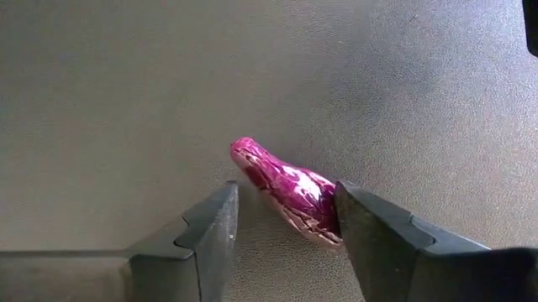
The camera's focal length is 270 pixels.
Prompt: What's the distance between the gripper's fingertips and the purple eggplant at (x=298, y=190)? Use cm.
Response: approximately 0.6 cm

